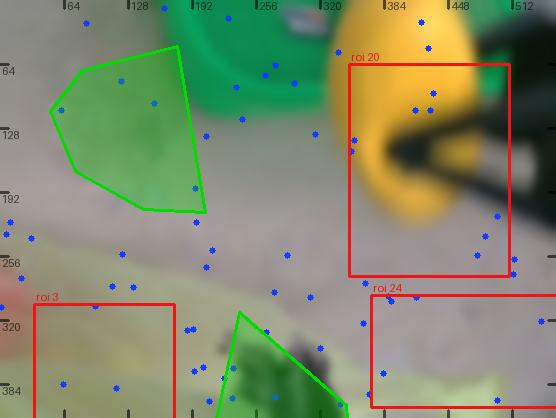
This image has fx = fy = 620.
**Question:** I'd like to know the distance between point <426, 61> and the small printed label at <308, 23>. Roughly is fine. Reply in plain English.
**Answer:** It's about 0.39 metres.

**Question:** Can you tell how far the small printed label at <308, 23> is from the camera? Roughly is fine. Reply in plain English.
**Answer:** Roughly 0.59 metres from the viewpoint.

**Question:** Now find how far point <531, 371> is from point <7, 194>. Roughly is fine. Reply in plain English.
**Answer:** It comes to 0.47 metres.

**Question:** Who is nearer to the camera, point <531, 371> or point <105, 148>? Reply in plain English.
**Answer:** Going with point <105, 148>.

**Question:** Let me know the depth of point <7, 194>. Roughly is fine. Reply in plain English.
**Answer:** About 0.41 metres.

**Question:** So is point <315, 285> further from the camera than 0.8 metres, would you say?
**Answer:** no

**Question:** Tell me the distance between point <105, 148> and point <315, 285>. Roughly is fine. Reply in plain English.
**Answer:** Somewhere around 0.19 metres.

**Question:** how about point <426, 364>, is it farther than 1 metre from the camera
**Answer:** no

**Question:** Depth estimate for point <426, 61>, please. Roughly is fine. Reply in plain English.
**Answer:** About 0.22 metres from the camera.

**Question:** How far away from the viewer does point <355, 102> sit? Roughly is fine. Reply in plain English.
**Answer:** 0.24 metres, roughly.

